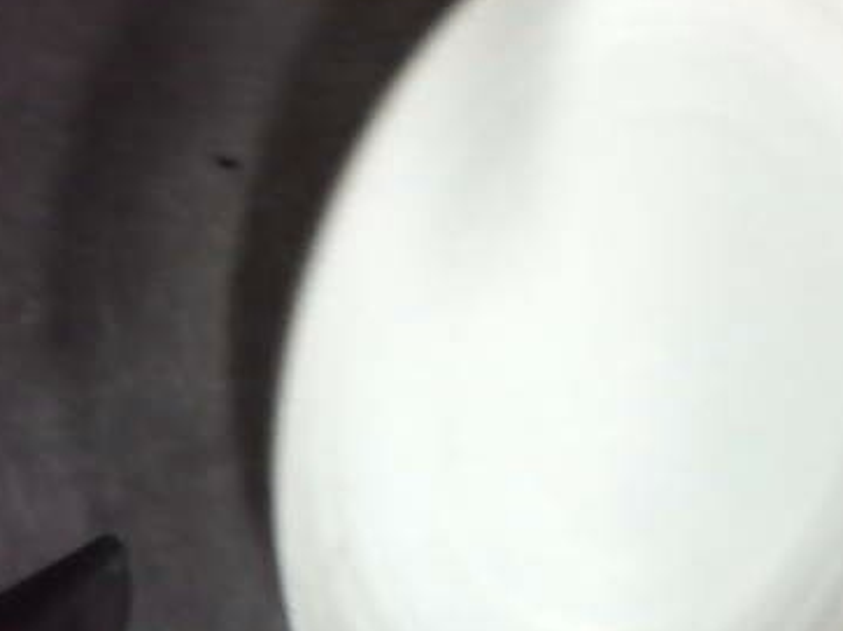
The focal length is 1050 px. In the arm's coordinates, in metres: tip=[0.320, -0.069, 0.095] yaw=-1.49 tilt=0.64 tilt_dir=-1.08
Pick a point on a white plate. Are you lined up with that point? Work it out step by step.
White plate: at (657, 362)
Going straight down, the gripper lands at: (316, 450)
Gap right in the image ≈ 0.087 m
Gap up in the image ≈ 0.004 m
Image right, in the arm's axes = (cos(yaw), sin(yaw)) = (cos(-1.49), sin(-1.49)) = (0.081, -0.997)
Image up, in the arm's axes = (-sin(yaw), cos(yaw)) = (0.997, 0.081)
Move = gap right × image right + gap up × image up = 0.087 × (0.081, -0.997) + 0.004 × (0.997, 0.081) = (0.011, -0.086) m
New position = tip + move = (0.320, -0.069) + (0.011, -0.086) = (0.331, -0.155) m
Length of the move = √(0.011² + (-0.086)²) = 0.087 m
Lined up (within 0.02 m)? 0.087 ≥ 0.02, so no
